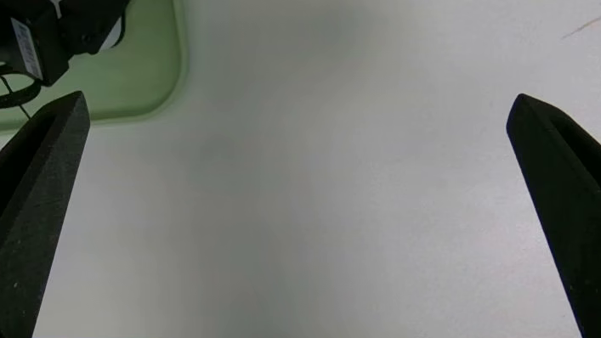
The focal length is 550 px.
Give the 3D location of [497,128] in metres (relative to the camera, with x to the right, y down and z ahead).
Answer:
(0.098, -0.021, 0.285)

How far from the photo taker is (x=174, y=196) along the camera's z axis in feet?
1.064

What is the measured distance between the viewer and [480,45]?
0.913 ft

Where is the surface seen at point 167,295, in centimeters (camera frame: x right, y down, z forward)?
(-8.2, 7.8, 33.9)

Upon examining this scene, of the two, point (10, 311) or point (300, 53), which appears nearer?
point (10, 311)

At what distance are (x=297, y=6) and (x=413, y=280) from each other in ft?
0.526

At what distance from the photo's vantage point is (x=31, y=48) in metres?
0.233

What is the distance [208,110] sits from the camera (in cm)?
31.0

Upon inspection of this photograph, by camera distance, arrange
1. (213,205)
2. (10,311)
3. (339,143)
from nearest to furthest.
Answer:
(10,311)
(339,143)
(213,205)

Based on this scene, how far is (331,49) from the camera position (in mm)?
291

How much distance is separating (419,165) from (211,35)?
0.133 m

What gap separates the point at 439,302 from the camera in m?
0.309

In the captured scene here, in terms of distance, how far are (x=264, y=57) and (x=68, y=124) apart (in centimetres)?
19.8

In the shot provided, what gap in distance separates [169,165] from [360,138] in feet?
0.368

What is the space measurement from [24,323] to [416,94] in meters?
0.235

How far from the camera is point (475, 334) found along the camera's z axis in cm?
30.9

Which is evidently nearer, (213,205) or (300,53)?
(300,53)

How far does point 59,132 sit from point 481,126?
0.229 m

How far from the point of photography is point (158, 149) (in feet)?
1.049

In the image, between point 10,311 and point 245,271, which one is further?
point 245,271

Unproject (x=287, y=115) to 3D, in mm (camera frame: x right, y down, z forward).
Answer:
(-8, -30, 302)

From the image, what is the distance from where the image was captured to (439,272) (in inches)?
12.02

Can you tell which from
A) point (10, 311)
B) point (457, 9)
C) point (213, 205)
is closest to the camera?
point (10, 311)
